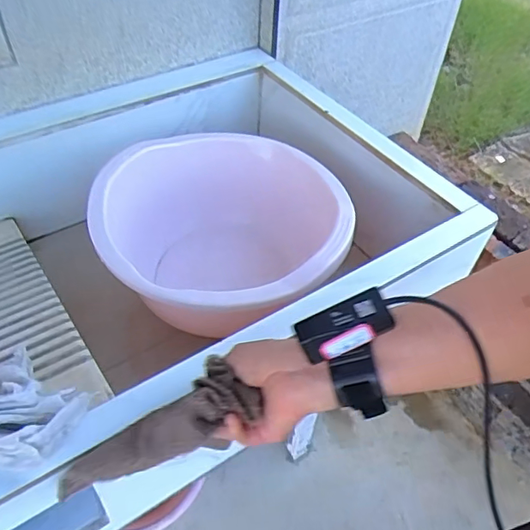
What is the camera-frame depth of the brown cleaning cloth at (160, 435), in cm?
42.4
